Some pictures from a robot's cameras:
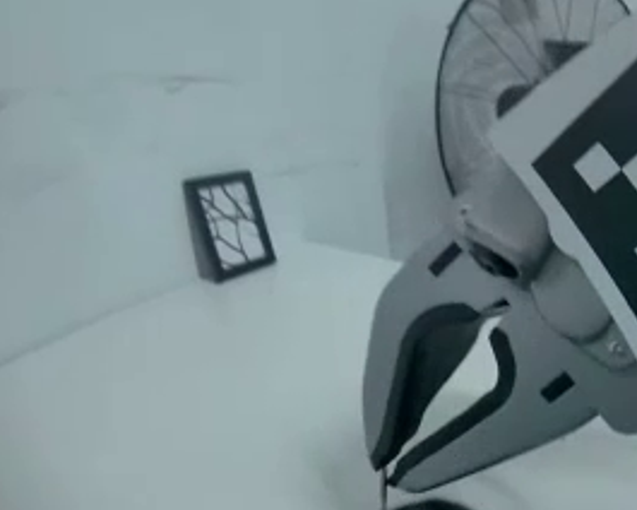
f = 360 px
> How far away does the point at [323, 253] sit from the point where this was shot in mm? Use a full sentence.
The z-distance from the camera to the point at [323, 253] is 648mm.
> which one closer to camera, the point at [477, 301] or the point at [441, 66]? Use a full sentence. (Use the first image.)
Looking at the point at [477, 301] and the point at [441, 66], what sits nearer the lens is the point at [477, 301].
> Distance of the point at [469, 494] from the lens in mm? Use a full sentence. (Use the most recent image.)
From the lens, the point at [469, 494] is about 184mm away.
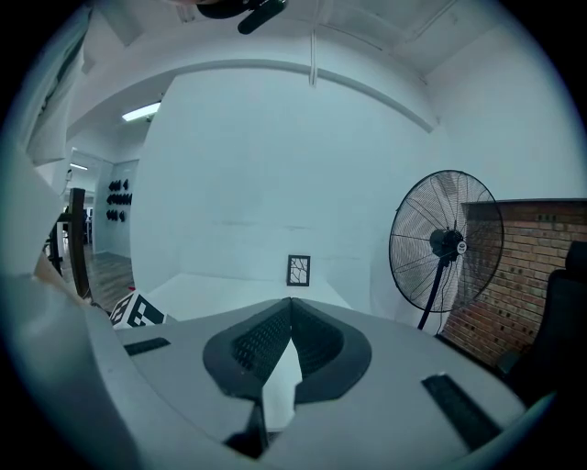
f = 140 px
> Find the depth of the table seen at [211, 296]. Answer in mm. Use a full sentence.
Measured from the camera, the table seen at [211, 296] is 468mm away.
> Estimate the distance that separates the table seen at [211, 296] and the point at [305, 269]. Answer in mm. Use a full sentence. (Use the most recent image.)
The real-world distance between the table seen at [211, 296] and the point at [305, 269] is approximately 441mm.
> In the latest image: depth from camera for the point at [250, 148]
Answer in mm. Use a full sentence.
The range from the camera to the point at [250, 148] is 627mm.
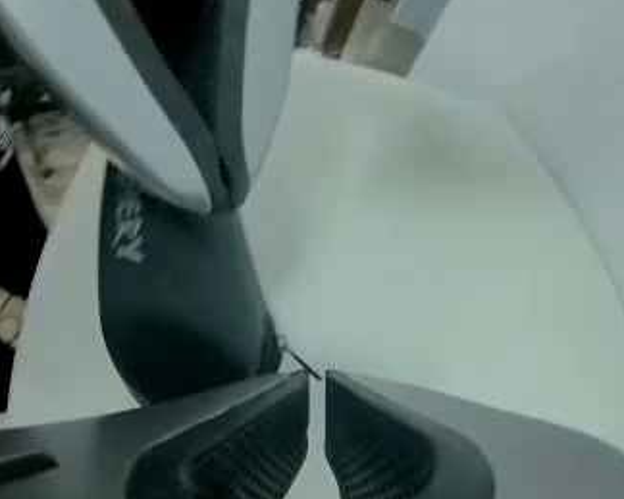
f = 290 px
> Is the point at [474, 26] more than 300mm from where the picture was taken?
yep
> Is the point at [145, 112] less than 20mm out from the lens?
nope
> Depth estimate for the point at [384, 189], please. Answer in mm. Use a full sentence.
The estimated depth of the point at [384, 189] from the camera is 267mm.
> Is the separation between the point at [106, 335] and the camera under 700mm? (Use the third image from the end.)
yep
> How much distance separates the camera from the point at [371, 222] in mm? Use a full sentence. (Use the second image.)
Measured from the camera, the point at [371, 222] is 755mm away.
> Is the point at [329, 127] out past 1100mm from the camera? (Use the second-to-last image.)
nope
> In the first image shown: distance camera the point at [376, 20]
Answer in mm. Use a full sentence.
Judging by eye, the point at [376, 20] is 782mm from the camera.
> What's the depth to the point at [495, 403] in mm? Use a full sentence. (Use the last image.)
The z-distance from the camera to the point at [495, 403] is 181mm.
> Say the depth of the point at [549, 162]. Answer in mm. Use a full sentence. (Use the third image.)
Looking through the camera, the point at [549, 162] is about 386mm away.
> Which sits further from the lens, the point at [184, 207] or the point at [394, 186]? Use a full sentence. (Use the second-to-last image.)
Of the point at [394, 186] and the point at [184, 207], the more remote from the camera is the point at [394, 186].
